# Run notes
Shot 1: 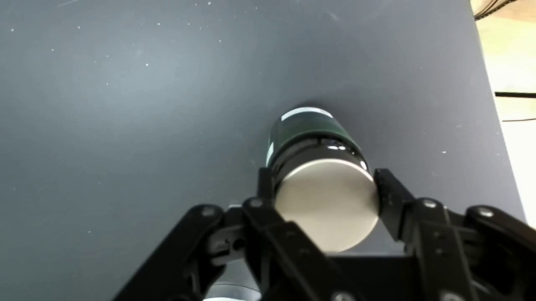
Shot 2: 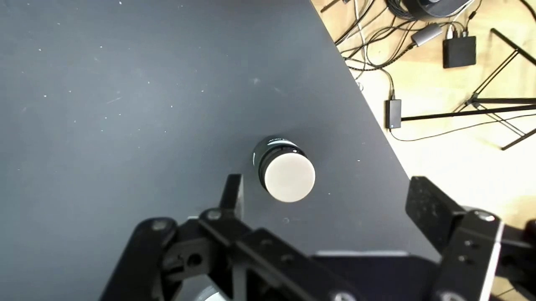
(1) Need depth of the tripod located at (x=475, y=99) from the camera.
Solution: Around 1314 mm
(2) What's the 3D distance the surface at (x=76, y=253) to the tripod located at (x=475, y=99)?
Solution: Around 1496 mm
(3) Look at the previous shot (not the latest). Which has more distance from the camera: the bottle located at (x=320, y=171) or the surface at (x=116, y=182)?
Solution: The surface at (x=116, y=182)
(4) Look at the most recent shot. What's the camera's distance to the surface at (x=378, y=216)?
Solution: Around 476 mm
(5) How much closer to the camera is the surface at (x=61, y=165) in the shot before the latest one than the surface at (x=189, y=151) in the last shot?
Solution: 125 mm
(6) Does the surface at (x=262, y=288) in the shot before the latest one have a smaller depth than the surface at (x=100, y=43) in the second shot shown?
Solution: Yes
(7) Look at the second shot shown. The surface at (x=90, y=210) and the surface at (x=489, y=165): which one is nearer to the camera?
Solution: The surface at (x=90, y=210)
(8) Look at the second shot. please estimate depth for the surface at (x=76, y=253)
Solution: Around 438 mm
